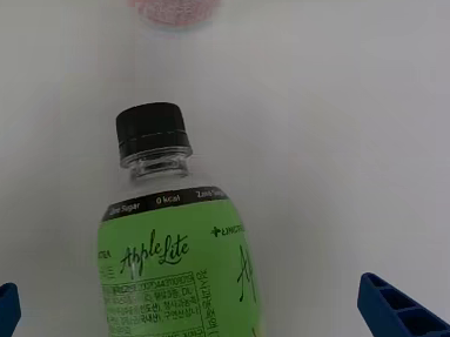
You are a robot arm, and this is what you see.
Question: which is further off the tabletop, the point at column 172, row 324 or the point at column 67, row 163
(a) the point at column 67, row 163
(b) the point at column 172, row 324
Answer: (b) the point at column 172, row 324

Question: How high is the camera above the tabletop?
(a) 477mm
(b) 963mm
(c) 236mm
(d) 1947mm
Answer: (c) 236mm

